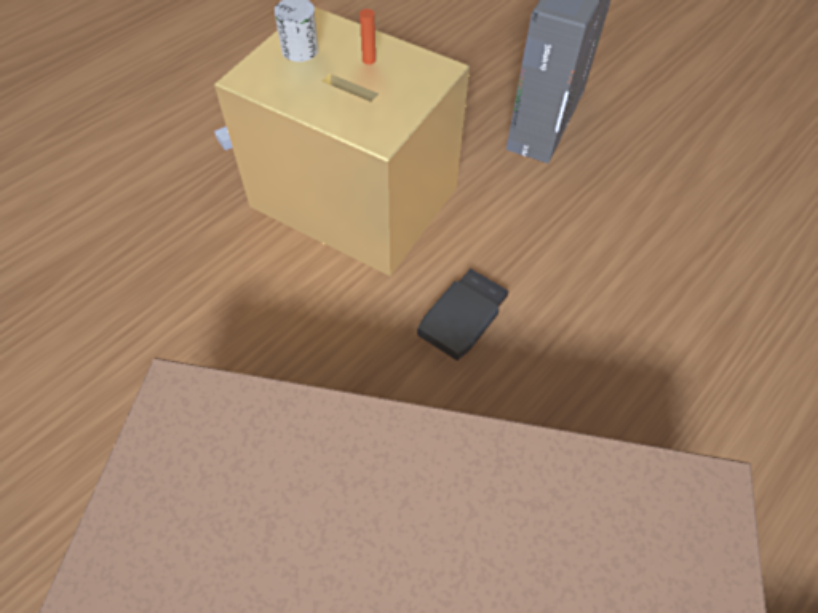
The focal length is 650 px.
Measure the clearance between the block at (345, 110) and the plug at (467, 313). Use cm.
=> about 2.5 cm
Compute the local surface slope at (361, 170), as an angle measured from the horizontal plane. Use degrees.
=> about 90 degrees
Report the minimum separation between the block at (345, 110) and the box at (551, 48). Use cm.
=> about 3.6 cm
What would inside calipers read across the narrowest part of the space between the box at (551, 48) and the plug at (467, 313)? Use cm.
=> about 7.8 cm
